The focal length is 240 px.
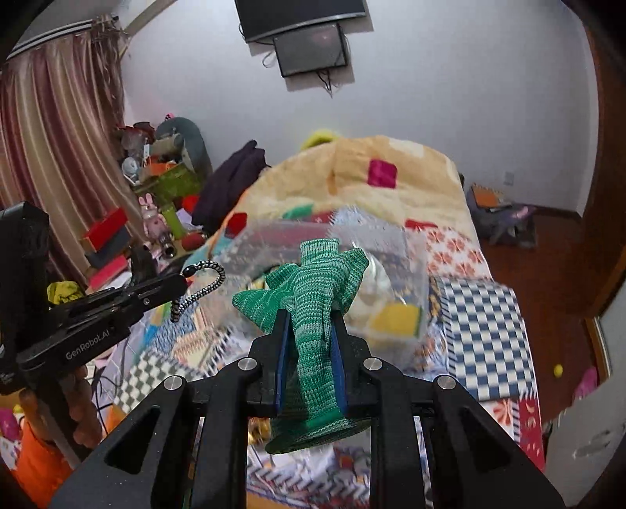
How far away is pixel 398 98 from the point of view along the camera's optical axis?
109.9cm

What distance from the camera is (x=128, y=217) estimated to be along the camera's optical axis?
147.4 centimetres

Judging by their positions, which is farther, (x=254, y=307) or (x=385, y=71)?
(x=385, y=71)

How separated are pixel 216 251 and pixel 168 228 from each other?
0.582m

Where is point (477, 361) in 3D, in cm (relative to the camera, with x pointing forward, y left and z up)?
(21.1, -19.9, -11.8)

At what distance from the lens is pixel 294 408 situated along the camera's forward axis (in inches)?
3.44

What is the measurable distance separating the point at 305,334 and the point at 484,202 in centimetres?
140.6

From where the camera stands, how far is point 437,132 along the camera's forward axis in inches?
45.55

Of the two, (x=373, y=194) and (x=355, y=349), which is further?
(x=373, y=194)

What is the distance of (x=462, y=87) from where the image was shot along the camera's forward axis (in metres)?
0.902

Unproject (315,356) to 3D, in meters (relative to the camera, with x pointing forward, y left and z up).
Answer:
(0.096, -0.004, -0.040)

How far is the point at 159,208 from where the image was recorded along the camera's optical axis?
3.456 feet

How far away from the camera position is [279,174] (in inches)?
31.25

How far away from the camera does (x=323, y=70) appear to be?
1.093 meters

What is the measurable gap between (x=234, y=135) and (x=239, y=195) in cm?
100.0

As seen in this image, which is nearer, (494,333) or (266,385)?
(266,385)

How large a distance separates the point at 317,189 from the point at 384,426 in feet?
2.287
